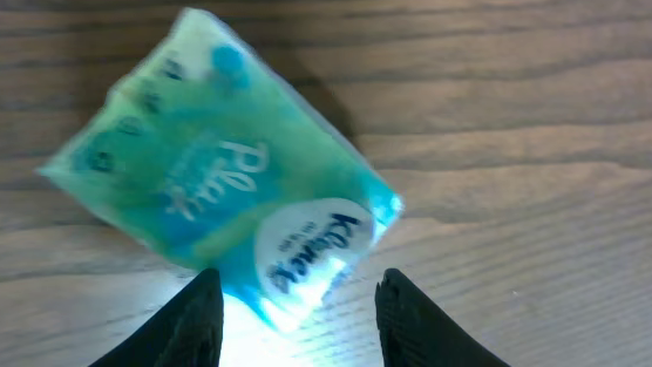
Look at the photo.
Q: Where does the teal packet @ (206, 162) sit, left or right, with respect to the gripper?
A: Left
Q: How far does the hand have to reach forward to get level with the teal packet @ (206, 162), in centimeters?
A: 0.7 centimeters
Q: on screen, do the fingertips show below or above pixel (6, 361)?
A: Above
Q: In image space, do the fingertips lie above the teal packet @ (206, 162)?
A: No
